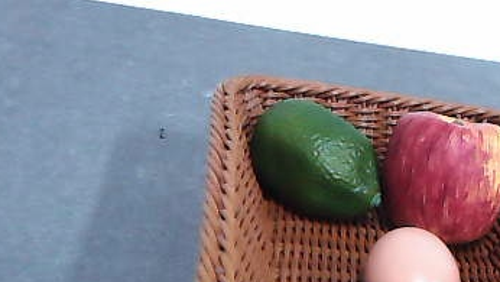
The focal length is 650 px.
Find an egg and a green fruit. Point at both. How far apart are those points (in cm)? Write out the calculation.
Egg: at (412, 269), depth ~ 28.7 cm
Green fruit: at (312, 158), depth ~ 34.8 cm
Gap across the image ~ 7.1 cm
Depth gap = 34.8 - 28.7 = 6.1 cm
Total distance = sqrt(gap across the image**2 + depth gap**2) = sqrt(7.1**2 + 6.1**2) = 9.4 cm
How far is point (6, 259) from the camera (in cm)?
31.6
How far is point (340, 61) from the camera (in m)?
0.657
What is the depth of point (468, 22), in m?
0.728
